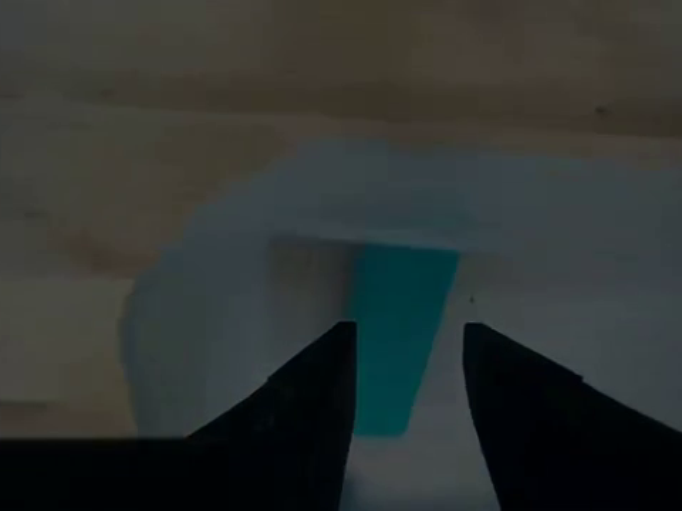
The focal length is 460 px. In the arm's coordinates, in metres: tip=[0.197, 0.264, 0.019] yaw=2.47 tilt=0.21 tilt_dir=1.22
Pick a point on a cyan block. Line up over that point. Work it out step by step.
Cyan block: pixel (397, 337)
Where the gripper would land: (401, 281)
Error right in the picture ≈ -0.001 m
Error up in the picture ≈ -0.020 m
Picture right, in the arm's axes = (cos(yaw), sin(yaw)) = (cos(2.47), sin(2.47)) = (-0.783, 0.622)
Picture up, in the arm's axes = (-sin(yaw), cos(yaw)) = (-0.622, -0.783)
Move = error right · picture right + error up · picture up = -0.001 · (-0.783, 0.622) + (-0.020) · (-0.622, -0.783) = (0.013, 0.015) m
New position = tip + move = (0.197, 0.264) + (0.013, 0.015) = (0.210, 0.279) m
Distance to move = √(0.013² + 0.015²) = 0.01985 m
Lined up before the move (within 0.02 m)? 0.01985 < 0.02, so yes
